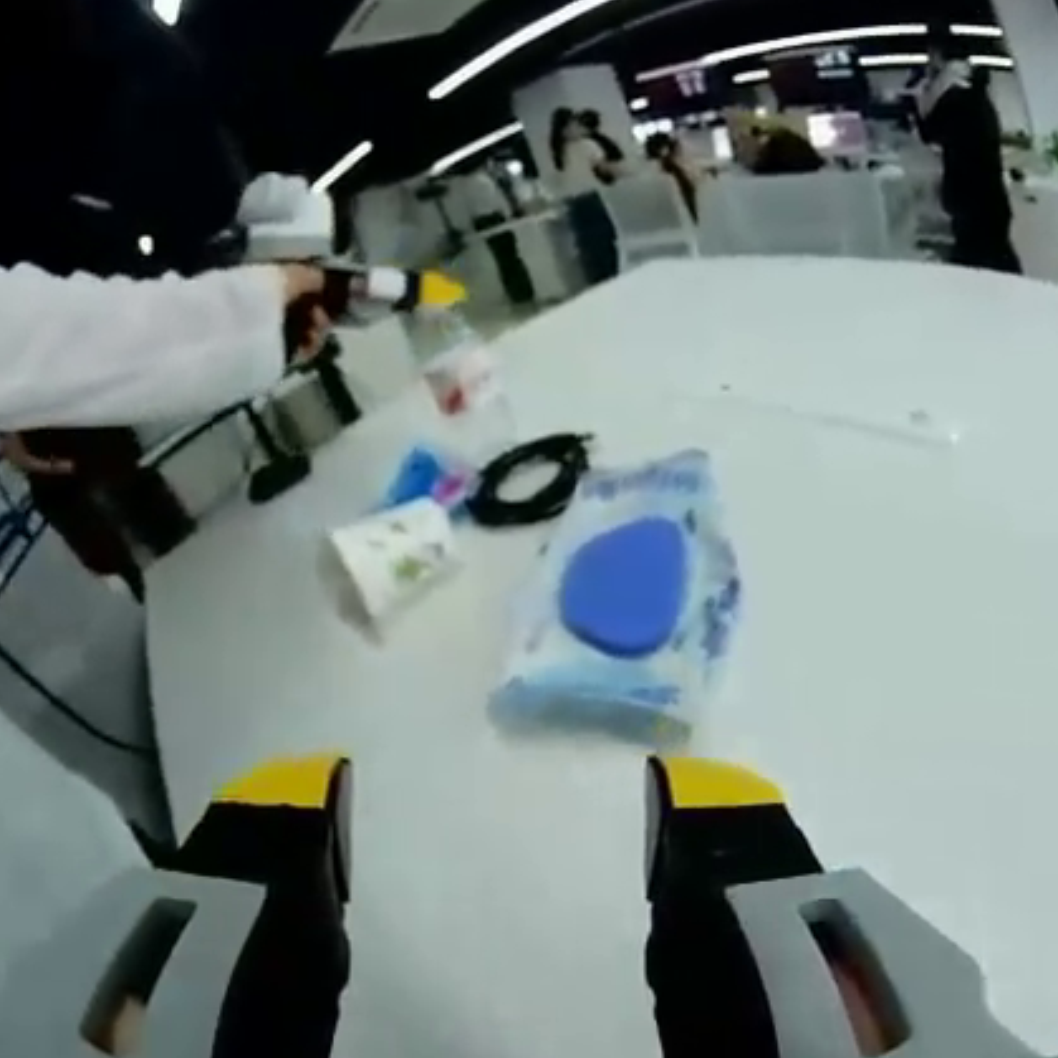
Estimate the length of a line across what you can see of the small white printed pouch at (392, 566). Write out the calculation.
True size ≈ 8.6 cm
Endpoints: (343, 583), (456, 545)
Apparent size = √((456 − 343)² + (583 − 545)²) = 119 px
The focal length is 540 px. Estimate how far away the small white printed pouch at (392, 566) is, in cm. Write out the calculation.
Distance = focal length × true size / apparent size = 540 × 8.6 / 119 = 39.0 cm
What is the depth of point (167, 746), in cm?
34.4
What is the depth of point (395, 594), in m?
0.364
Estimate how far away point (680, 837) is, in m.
0.071
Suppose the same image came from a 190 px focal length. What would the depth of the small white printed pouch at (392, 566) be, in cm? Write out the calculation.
Distance = focal length × true size / apparent size = 190 × 8.6 / 119 = 13.7 cm
